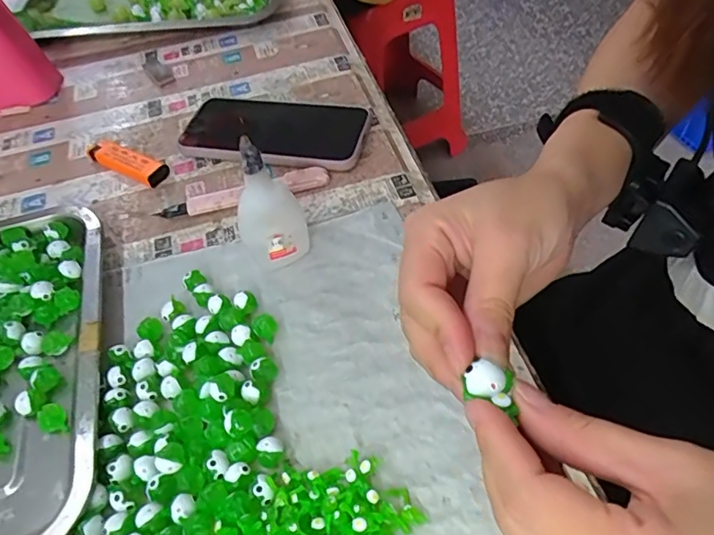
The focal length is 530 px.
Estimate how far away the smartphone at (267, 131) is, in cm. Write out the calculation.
Opposite edges: (186, 126), (364, 142)
Real span across the view ≈ 15.7 cm
Span in the image = √((364 - 186)² + (142 - 126)²) = 179 px
Depth = focal length × real span / span in the image = 530 × 15.7 / 179 = 46.5 cm
